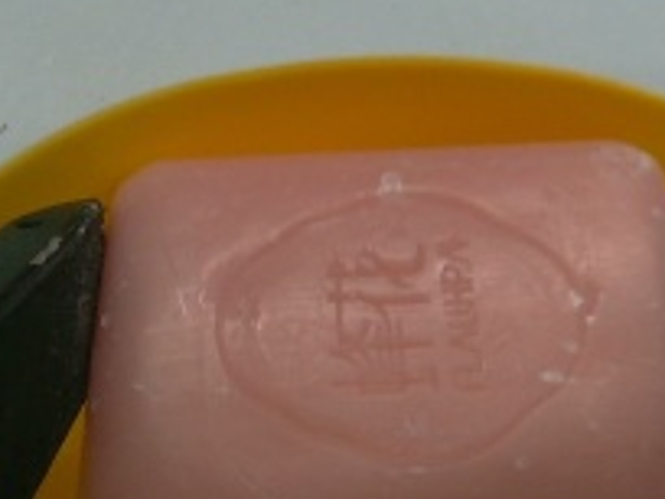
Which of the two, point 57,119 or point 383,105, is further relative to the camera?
point 57,119

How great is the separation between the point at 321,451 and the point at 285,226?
0.02m

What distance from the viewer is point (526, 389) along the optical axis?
7.2 centimetres

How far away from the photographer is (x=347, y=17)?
16.8cm

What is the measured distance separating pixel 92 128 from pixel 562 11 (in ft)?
0.41

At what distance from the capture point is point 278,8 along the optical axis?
0.17 metres

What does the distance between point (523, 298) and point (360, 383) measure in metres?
0.02

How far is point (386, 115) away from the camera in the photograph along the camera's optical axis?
4.06 inches

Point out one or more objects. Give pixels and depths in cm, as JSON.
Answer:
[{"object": "yellow-orange oval dish", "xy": [418, 102], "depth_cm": 10.2}]

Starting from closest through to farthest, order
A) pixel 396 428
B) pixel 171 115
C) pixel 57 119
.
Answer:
pixel 396 428 → pixel 171 115 → pixel 57 119

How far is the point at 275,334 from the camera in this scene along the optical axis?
2.90 inches

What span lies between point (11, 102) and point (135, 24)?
0.03 metres

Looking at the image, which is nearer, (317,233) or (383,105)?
(317,233)

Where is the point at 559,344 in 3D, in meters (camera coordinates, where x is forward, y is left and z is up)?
(0.073, -0.023, -0.010)

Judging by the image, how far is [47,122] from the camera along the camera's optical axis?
0.517ft

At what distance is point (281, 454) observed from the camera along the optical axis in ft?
0.23

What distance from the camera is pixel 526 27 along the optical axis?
0.17 metres

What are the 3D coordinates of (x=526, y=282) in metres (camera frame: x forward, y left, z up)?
(0.075, -0.020, -0.003)
